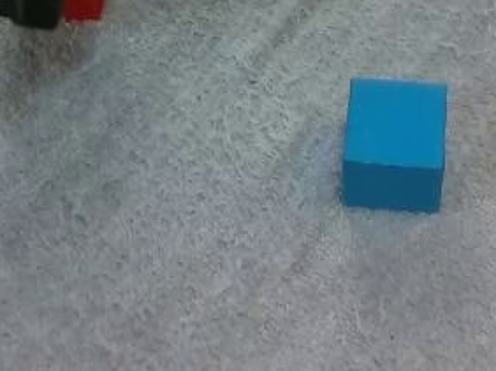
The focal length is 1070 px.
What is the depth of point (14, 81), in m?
0.510
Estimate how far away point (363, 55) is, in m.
0.492
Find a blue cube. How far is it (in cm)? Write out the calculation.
Position in the image: (396, 143)
Opposite edges: (389, 210), (400, 80)
Apparent span = √((400 − 389)² + (210 − 80)²) = 130 px
Actual span ≈ 5.4 cm
Distance = focal length × actual span / apparent span = 1070 × 5.4 / 130 = 44.4 cm
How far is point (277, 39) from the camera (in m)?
0.504
